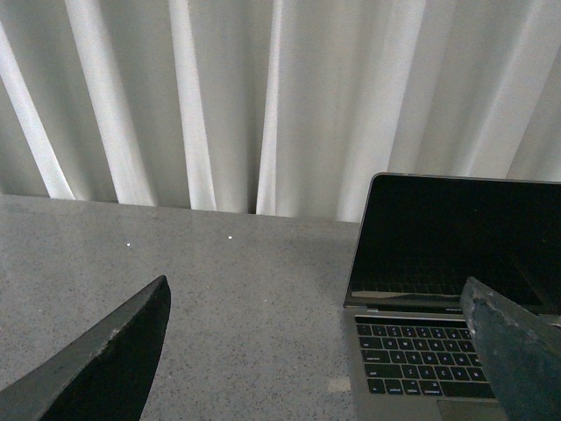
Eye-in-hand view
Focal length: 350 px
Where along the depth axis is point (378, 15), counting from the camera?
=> about 484 millimetres
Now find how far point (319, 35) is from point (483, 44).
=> about 234 millimetres
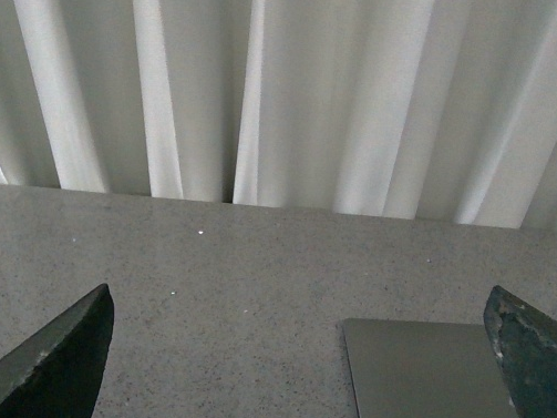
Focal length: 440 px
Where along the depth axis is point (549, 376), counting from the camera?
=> about 82 millimetres
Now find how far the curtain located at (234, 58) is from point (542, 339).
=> about 556 millimetres
